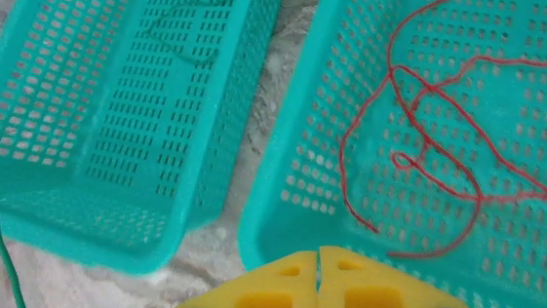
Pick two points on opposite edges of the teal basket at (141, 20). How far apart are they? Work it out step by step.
Real span ≈ 24.7 cm
Opposite edges: (6, 27), (253, 97)
Span in the image = √((253 − 6)² + (97 − 27)²) = 257 px
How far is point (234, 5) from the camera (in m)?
0.283
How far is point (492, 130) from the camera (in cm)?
30.1
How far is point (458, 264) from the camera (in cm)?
28.1
